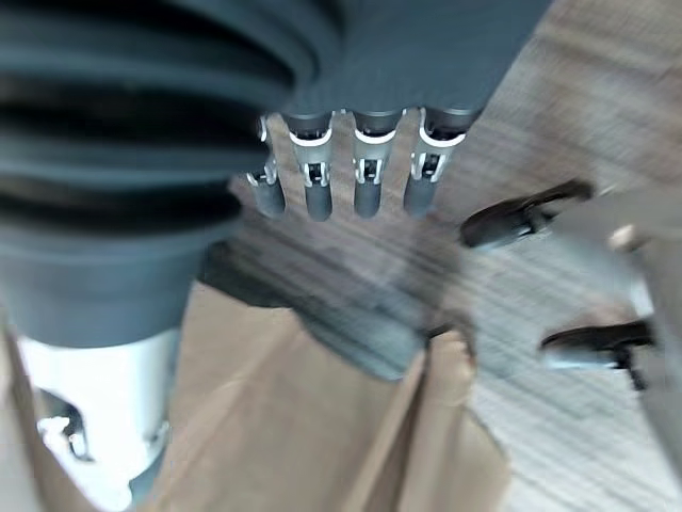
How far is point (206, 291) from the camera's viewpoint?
539 millimetres

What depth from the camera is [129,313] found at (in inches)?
2.71

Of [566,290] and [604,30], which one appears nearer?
[604,30]

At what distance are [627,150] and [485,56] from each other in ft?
1.797

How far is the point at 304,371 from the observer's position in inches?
18.99

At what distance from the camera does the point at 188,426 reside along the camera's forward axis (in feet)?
1.250

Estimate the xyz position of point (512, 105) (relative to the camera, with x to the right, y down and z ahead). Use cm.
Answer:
(27.2, -24.3, 48.8)

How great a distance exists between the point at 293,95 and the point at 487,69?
45 millimetres

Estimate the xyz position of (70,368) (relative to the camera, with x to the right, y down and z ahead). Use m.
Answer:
(-0.057, 0.022, 0.076)

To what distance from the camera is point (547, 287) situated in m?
0.543

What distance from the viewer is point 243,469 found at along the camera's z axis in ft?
1.217

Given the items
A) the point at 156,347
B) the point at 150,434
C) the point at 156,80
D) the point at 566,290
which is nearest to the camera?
the point at 156,80

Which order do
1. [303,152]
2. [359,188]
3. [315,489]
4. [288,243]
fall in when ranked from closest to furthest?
[303,152] < [359,188] < [315,489] < [288,243]

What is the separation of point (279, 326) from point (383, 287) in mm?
243

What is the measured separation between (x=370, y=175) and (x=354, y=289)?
0.533 meters

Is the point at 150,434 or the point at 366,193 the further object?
the point at 366,193

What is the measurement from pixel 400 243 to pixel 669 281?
410 mm

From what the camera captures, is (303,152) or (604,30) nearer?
(303,152)

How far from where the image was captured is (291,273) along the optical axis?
0.729 meters

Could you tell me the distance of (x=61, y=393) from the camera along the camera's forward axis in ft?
0.272

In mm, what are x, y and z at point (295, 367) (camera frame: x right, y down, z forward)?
(-41, 136, 483)

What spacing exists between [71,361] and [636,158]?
2.074ft

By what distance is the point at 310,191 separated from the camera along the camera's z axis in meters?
0.171
